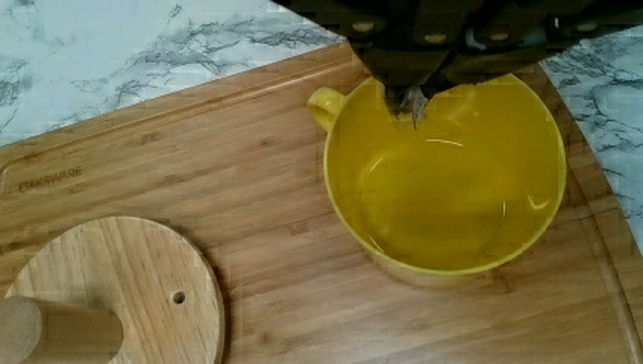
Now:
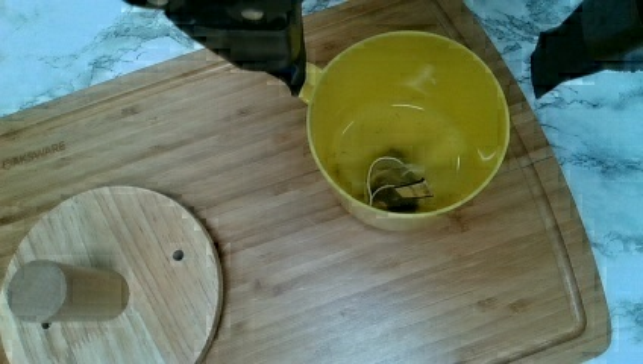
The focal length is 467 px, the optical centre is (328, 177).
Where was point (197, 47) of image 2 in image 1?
[228, 74]
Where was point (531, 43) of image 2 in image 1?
[591, 76]
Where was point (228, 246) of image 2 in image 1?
[236, 290]
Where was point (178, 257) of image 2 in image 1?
[178, 299]
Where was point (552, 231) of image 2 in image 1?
[617, 298]
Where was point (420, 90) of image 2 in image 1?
[460, 124]
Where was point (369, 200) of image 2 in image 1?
[393, 250]
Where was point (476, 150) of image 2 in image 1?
[526, 196]
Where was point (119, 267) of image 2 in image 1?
[116, 307]
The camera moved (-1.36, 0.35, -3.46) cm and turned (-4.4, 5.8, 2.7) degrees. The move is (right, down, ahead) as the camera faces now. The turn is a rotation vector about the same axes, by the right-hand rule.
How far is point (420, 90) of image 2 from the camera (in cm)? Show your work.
In image 1: (460, 124)
Lens distortion: small
Corrected for the turn = (460, 124) rotated by (4.4, -5.8, -2.7) degrees = (408, 84)
Disparity in x = 408 − 420 = -12 px
Pixels from centre = 408 − 328 = 80 px
Depth = (focal length × move right − pixels from centre × move ahead) ÷ disparity = (467 × (-1.36) − 80 × (-3.46)) ÷ (-12) = (-635.12 − (-276.8)) ÷ (-12) = -358.32 ÷ (-12) = 29.9 cm
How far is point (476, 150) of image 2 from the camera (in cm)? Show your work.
In image 1: (526, 196)
Lens distortion: small
Corrected for the turn = (526, 196) rotated by (4.4, -5.8, -2.7) degrees = (472, 152)
Disparity in x = 472 − 476 = -4 px, too small to triangulate
Depth ≈ 28.8 cm
